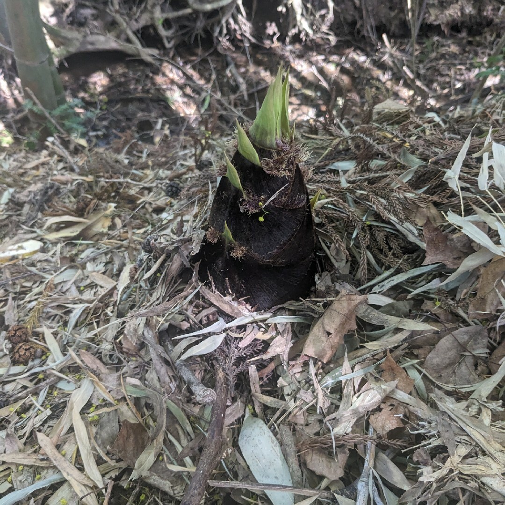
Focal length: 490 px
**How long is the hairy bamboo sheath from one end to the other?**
25.3 centimeters

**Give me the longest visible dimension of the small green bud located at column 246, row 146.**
4.9 centimeters

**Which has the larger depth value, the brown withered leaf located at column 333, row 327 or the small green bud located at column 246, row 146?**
The brown withered leaf

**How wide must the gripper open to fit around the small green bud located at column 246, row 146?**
1.5 centimeters

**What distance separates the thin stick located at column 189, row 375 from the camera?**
56.4 centimeters

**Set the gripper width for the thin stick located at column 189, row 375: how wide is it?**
1.4 centimeters

